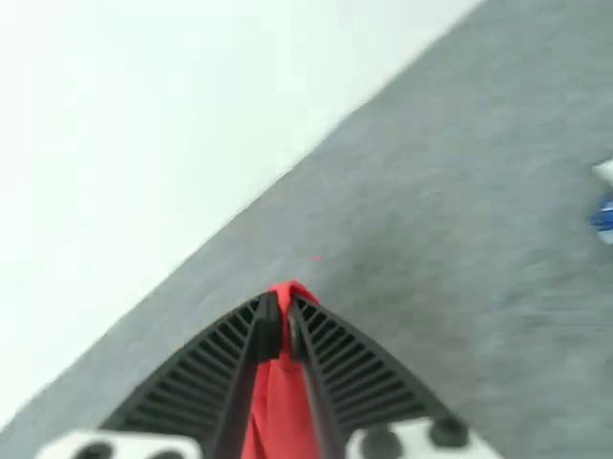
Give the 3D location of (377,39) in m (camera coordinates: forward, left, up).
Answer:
(0.444, -0.075, 0.196)

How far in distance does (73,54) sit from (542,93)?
407mm

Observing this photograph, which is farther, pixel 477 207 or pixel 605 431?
pixel 477 207

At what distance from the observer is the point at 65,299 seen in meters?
0.400

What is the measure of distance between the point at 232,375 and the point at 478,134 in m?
0.393

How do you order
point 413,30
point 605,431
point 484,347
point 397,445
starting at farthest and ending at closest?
1. point 413,30
2. point 484,347
3. point 605,431
4. point 397,445

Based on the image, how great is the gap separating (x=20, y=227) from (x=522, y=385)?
0.388 metres

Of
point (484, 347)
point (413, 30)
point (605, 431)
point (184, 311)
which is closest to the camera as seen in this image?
point (605, 431)

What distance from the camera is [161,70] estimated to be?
332 millimetres

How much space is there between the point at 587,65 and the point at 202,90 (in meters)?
0.367

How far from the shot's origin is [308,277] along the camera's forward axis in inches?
15.63

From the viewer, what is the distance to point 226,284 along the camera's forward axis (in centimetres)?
42.2

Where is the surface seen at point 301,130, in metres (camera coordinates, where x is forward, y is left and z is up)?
(0.455, 0.004, 0.106)

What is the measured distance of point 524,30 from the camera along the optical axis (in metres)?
0.471

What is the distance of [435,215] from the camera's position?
0.388 metres

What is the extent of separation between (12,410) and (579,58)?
660mm

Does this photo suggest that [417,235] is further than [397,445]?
Yes

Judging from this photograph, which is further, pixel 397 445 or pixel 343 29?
pixel 343 29

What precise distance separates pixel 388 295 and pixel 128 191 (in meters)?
0.240

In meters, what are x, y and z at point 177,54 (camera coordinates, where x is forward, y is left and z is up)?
(0.332, 0.097, 0.135)

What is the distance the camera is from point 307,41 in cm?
39.6

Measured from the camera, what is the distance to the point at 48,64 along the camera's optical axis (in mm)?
284

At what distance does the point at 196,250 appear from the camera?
0.459 m
